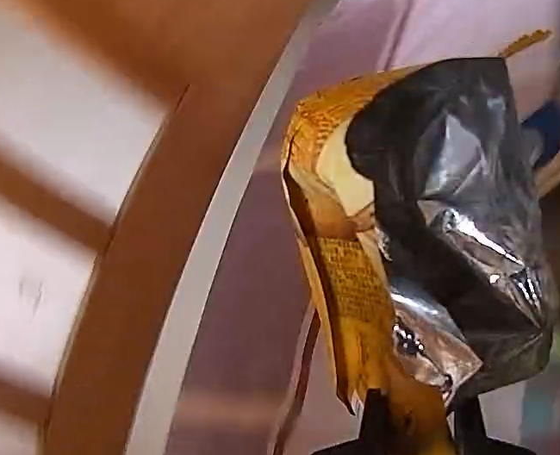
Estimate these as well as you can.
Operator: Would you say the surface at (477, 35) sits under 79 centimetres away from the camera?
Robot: Yes
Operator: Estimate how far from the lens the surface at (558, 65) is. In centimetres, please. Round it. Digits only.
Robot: 26
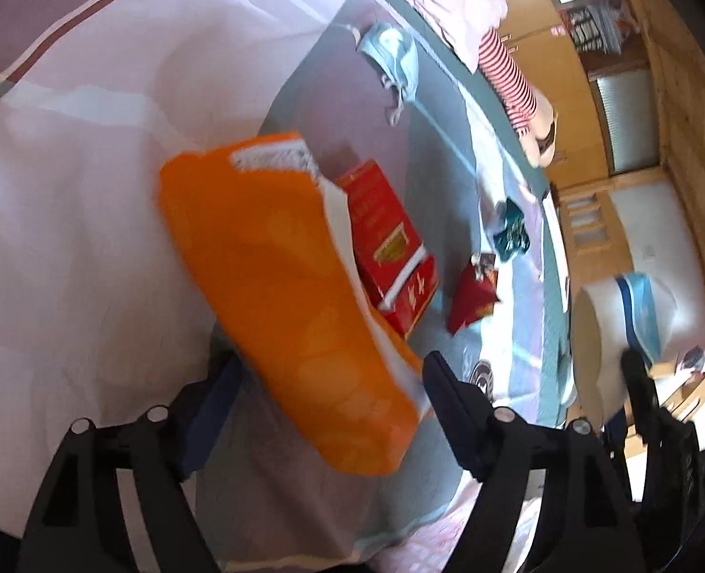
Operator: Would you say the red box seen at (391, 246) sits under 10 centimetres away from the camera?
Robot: No
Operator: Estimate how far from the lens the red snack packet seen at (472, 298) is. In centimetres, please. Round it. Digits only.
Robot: 23
